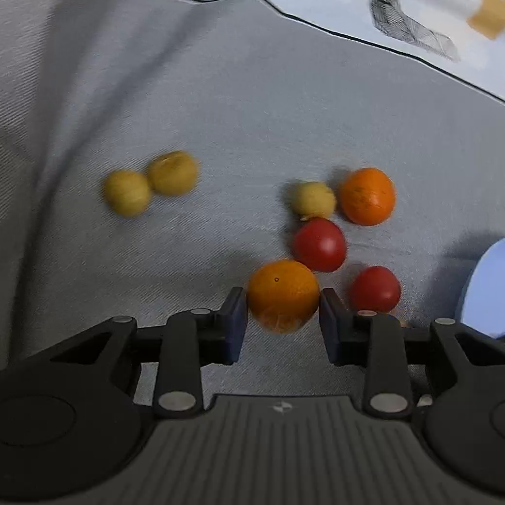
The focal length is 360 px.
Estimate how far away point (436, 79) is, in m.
0.34
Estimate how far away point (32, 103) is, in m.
0.12
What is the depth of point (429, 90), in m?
0.33
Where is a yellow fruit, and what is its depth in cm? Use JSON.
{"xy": [312, 199], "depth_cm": 22.2}
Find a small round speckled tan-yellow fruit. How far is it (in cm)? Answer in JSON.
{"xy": [172, 175], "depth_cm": 19.7}
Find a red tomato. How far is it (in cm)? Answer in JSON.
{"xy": [320, 243], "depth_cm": 21.0}
